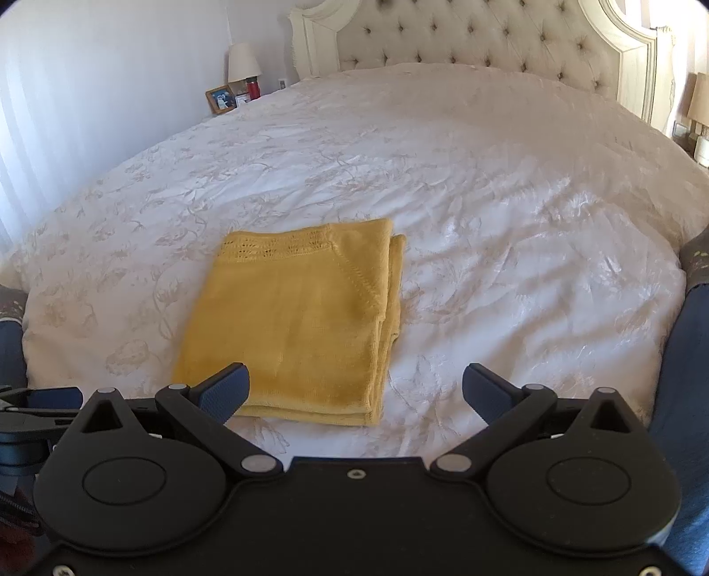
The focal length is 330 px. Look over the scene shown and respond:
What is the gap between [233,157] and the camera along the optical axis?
0.693 m

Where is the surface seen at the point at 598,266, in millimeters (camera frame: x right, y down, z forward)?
(279, -30, 311)

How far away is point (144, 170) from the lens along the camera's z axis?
0.727 metres

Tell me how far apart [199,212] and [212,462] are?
558 millimetres

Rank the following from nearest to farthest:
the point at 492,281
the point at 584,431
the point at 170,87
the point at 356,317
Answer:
1. the point at 584,431
2. the point at 356,317
3. the point at 492,281
4. the point at 170,87

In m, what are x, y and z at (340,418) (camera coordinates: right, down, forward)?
(-0.015, 0.094, 0.231)

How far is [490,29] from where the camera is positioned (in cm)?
93.5

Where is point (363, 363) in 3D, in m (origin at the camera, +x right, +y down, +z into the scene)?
(0.002, 0.055, 0.248)

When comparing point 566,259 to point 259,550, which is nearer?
point 259,550

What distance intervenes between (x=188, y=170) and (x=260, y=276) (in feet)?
1.755

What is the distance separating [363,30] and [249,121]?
31.13 inches

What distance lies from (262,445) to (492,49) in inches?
58.42

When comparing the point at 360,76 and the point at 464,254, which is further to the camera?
the point at 360,76

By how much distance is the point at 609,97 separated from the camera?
2.739 ft

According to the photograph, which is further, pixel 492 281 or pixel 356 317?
pixel 492 281

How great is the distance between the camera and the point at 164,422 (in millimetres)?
75

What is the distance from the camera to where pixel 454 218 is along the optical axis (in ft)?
1.398

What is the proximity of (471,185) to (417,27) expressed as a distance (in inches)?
44.55

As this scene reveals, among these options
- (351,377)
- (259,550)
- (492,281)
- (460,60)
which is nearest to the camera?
(259,550)

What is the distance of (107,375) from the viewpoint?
0.276 meters

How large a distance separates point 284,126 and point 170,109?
1105mm

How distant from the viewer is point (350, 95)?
102.7 centimetres

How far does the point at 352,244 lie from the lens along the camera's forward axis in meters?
0.348
